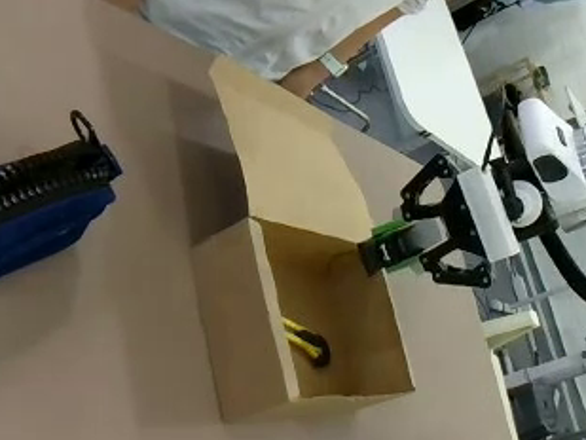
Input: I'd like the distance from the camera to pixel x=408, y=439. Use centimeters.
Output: In this image, the depth of pixel x=408, y=439 is roughly 88.5 centimeters.
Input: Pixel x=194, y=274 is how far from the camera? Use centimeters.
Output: Pixel x=194, y=274 is at a depth of 69.0 centimeters.
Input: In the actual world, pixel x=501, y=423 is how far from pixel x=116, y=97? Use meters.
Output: From pixel x=501, y=423 to pixel x=116, y=97 it is 0.858 meters.
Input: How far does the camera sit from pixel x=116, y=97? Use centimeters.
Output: Relative to the camera, pixel x=116, y=97 sits at a depth of 69.5 centimeters.
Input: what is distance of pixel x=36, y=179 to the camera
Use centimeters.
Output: Pixel x=36, y=179 is at a depth of 45.6 centimeters.
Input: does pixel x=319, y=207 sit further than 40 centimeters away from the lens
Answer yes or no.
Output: Yes.
